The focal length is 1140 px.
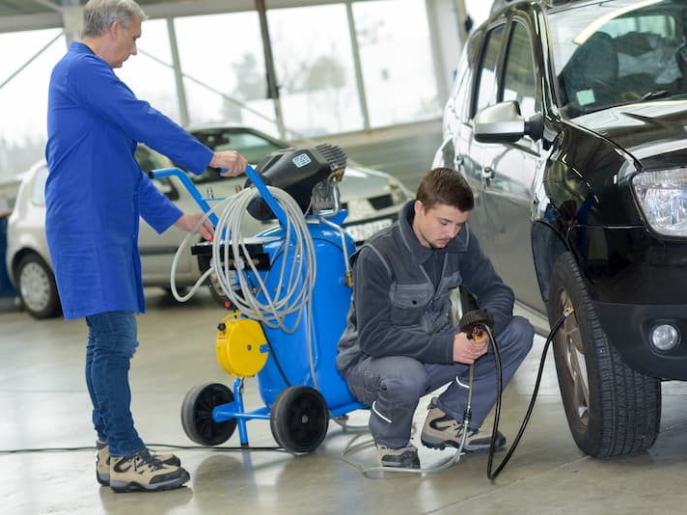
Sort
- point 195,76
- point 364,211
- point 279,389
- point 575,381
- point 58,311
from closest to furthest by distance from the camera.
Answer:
point 575,381
point 279,389
point 364,211
point 58,311
point 195,76

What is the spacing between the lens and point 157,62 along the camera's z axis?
15098mm

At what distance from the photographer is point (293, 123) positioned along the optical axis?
1648cm

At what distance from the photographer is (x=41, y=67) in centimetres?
1417

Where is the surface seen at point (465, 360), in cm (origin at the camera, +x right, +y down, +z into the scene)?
(40, 34, 374)

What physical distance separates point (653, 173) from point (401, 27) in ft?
47.6

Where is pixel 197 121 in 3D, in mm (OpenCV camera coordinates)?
(-1989, -1845, 15570)

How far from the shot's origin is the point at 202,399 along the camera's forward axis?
457cm

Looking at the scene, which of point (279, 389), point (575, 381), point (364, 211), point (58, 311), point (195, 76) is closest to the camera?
point (575, 381)

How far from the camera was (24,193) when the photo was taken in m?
10.5

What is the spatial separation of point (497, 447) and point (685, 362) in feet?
3.37

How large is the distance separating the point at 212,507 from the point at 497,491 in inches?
37.6

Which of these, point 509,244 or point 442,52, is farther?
point 442,52

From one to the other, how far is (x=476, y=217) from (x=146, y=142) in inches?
60.2

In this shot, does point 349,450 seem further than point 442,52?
No

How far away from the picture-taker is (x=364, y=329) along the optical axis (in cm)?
384

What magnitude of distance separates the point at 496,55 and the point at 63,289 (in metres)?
2.13

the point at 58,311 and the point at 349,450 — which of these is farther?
the point at 58,311

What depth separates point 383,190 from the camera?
9263 millimetres

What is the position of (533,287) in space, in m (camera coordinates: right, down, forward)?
(0.72, 0.12, 4.32)

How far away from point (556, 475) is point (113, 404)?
1584 millimetres

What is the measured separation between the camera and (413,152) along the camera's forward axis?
16849 mm

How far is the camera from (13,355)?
27.6ft
